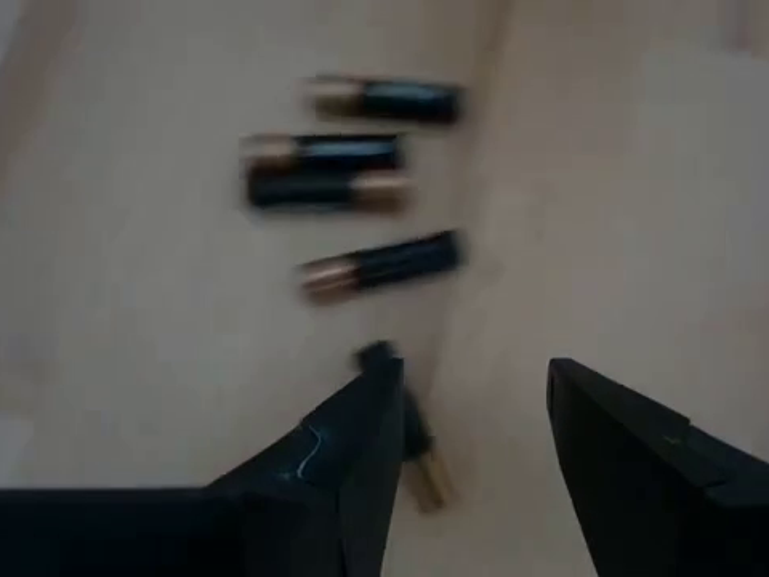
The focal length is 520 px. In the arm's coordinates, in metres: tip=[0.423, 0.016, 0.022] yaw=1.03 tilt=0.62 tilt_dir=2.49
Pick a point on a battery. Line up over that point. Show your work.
Battery: pixel (422, 465)
Where the gripper would land: (453, 390)
Gap right in the picture ≈ -0.008 m
Gap up in the picture ≈ -0.019 m
Picture right, in the arm's axes = (cos(yaw), sin(yaw)) = (cos(1.03), sin(1.03)) = (0.515, 0.857)
Picture up, in the arm's axes = (-sin(yaw), cos(yaw)) = (-0.857, 0.515)
Move = gap right × picture right + gap up × picture up = -0.008 × (0.515, 0.857) + (-0.019) × (-0.857, 0.515) = (0.012, -0.017) m
New position = tip + move = (0.423, 0.016) + (0.012, -0.017) = (0.435, -0.001) m
Length of the move = √(0.012² + (-0.017)²) = 0.021 m
Lined up before the move (within 0.02 m)? 0.021 ≥ 0.02, so no
